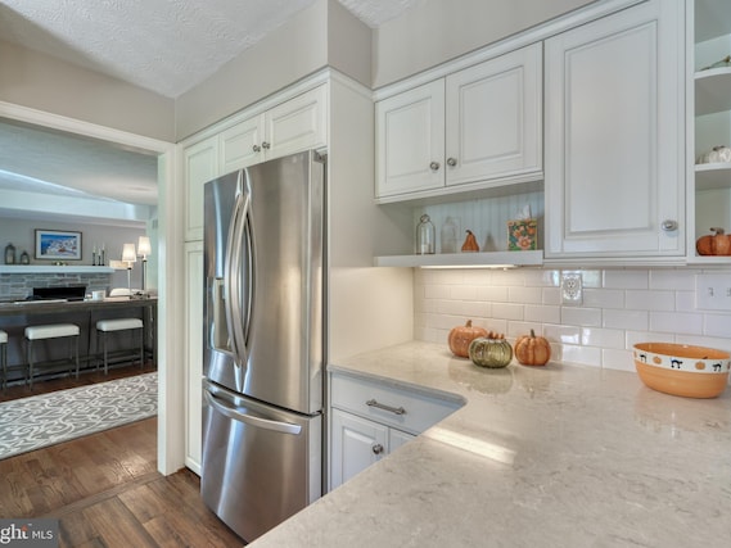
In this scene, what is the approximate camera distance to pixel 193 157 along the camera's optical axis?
2443 mm

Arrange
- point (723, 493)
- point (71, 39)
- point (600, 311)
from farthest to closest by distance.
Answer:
point (71, 39) > point (600, 311) > point (723, 493)

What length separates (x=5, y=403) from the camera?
376cm

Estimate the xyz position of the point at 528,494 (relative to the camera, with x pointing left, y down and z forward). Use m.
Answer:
(-0.29, 0.39, 0.64)

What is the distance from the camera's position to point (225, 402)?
1906 mm

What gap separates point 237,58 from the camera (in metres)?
2.07

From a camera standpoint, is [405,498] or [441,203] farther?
[441,203]

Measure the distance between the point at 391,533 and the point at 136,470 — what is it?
2.65m

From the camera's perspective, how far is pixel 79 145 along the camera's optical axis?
3.30 meters

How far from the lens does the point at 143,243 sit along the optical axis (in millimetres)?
5642

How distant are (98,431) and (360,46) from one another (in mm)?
3433

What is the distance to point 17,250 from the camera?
6223 millimetres

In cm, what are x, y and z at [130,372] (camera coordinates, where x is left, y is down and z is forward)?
(297, 126, 484)

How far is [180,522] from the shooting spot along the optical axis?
1.97 m

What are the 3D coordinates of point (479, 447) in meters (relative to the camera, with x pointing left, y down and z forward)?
(-0.26, 0.39, 0.82)

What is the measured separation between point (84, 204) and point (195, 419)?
528 cm

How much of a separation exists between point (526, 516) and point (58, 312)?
561 centimetres

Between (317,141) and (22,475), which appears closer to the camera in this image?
(317,141)

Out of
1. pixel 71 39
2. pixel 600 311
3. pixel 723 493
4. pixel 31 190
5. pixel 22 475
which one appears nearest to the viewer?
pixel 723 493

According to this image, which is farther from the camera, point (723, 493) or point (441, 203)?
point (441, 203)

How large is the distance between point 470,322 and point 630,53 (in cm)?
117

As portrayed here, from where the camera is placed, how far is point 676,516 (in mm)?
578

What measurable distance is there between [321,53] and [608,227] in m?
1.36
